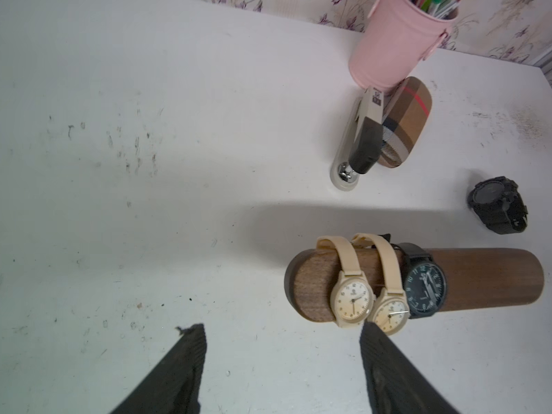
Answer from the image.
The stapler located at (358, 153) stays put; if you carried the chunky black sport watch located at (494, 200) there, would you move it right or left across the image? Left.
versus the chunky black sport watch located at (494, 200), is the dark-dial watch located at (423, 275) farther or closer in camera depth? Closer.
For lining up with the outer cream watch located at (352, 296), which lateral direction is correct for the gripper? Right.
